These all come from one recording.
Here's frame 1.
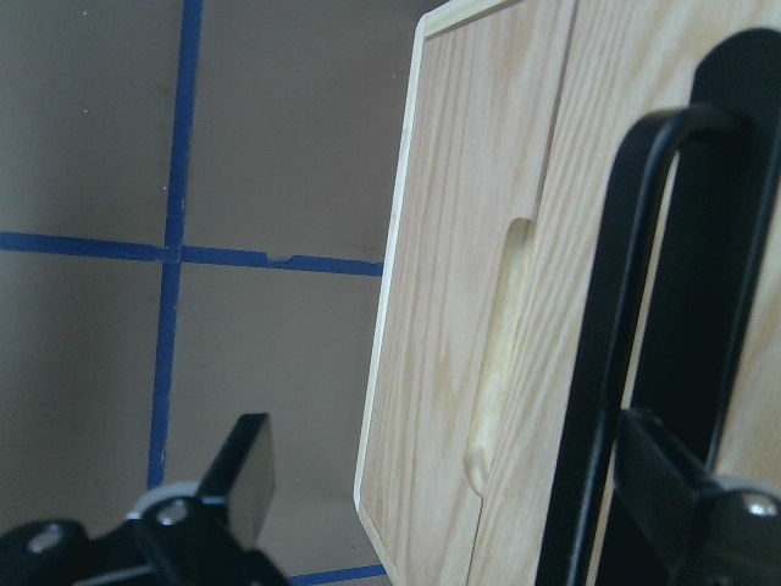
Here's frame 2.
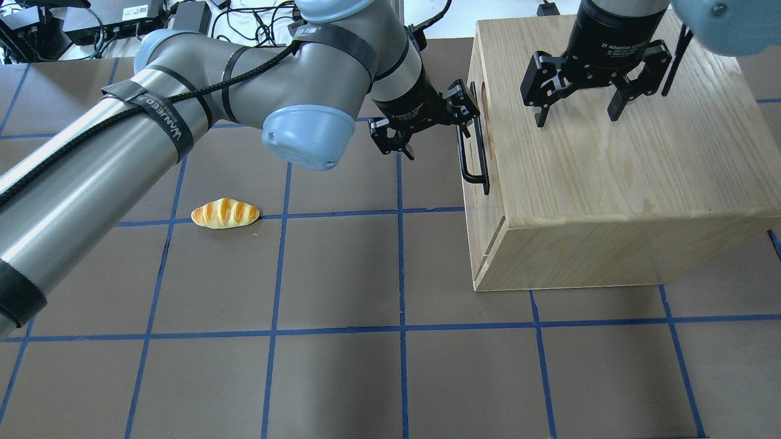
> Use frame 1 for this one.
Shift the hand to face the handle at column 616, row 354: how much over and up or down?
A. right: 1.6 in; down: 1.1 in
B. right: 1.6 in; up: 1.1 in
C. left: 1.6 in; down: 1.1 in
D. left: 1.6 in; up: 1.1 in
B.
